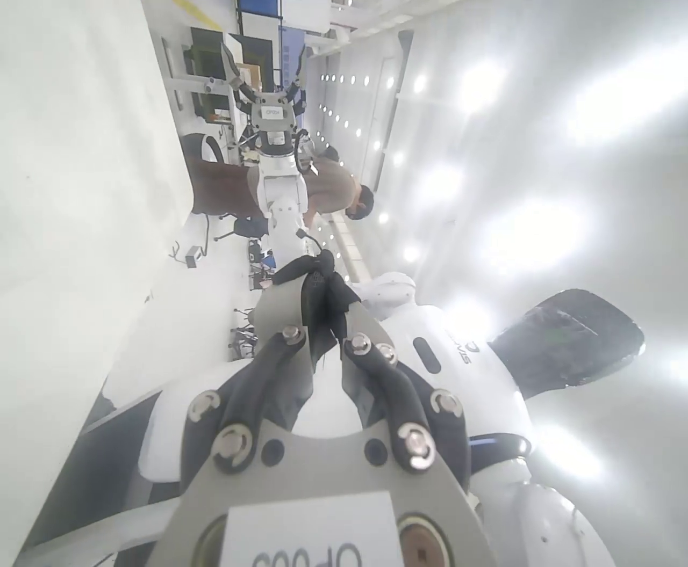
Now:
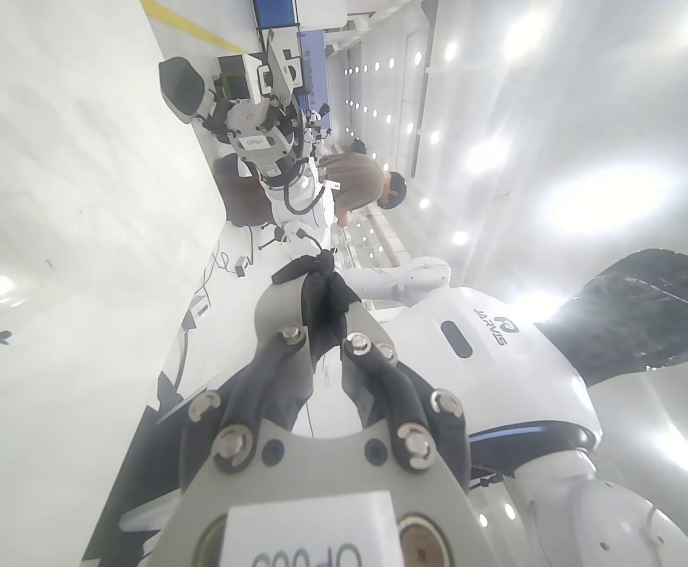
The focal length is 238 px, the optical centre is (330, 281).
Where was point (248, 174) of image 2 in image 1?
[213, 159]
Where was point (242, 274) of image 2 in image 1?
[192, 265]
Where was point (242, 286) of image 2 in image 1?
[192, 278]
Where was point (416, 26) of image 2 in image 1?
[392, 52]
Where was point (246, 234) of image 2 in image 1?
[201, 223]
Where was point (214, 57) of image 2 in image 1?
[187, 26]
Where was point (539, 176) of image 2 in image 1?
[480, 209]
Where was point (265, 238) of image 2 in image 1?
[222, 229]
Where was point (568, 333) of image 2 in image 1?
[513, 354]
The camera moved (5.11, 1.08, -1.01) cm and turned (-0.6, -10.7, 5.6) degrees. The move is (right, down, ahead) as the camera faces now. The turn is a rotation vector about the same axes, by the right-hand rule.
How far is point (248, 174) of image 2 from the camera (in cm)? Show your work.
Match in image 1: (213, 159)
Lens distortion: small
Without the rotation = (213, 159) rotated by (0.6, 10.7, -5.6) degrees = (253, 174)
Disparity in x = 253 - 248 = 5 px, too small to triangulate
Estimated depth ≈ 225.2 cm
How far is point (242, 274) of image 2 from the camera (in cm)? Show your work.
Match in image 1: (192, 265)
Lens distortion: small
Without the rotation = (192, 265) rotated by (0.6, 10.7, -5.6) degrees = (245, 274)
Disparity in x = 245 - 242 = 3 px, too small to triangulate
Estimated depth ≈ 244.5 cm
